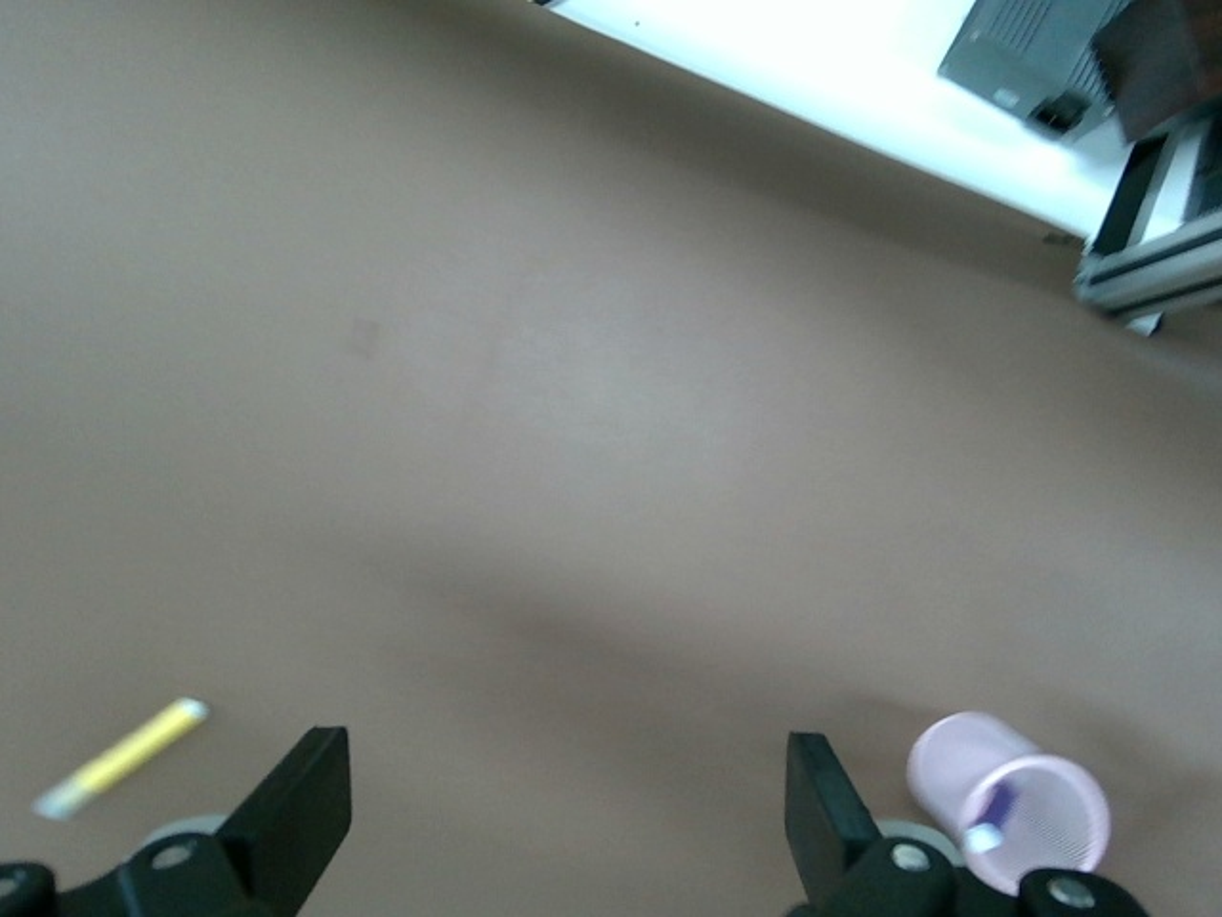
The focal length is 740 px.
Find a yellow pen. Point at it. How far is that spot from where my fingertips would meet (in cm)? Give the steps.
Where the fingertips would meet: at (570, 746), depth ≈ 16.4 cm
Yellow pen: at (126, 755), depth ≈ 54.1 cm
Forward = object depth - fingertip depth = 54.1 - 16.4 = 37.7 cm
Right of the fingertips ≈ -35.1 cm
Down from the fingertips ≈ 15.1 cm
Straight-line distance = sqrt(forward^2 + right^2 + down^2) = sqrt(37.7^2 + (-35.1)^2 + 15.1^2) = 53.7 cm
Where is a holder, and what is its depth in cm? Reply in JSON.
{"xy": [1009, 801], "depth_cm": 50.2}
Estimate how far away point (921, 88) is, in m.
0.557
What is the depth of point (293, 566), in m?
0.552
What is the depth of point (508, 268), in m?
0.550
